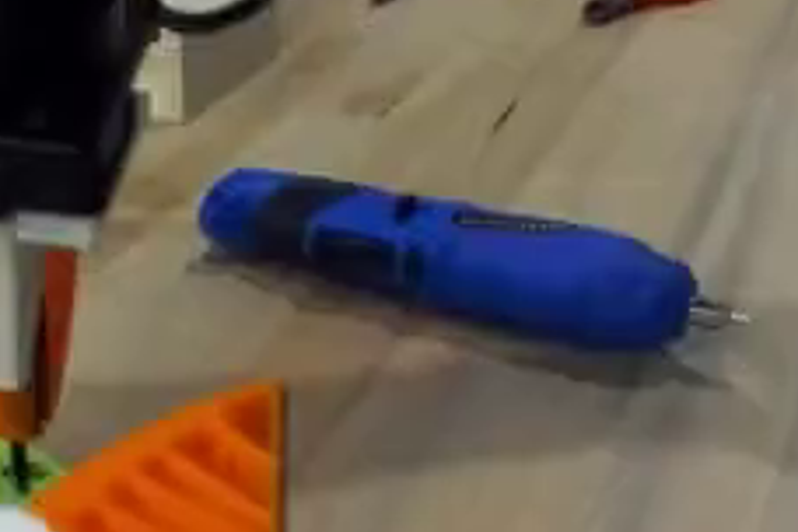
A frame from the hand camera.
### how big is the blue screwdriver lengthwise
about 23.0 cm

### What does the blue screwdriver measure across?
about 4.3 cm

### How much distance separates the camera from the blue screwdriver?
about 48.4 cm

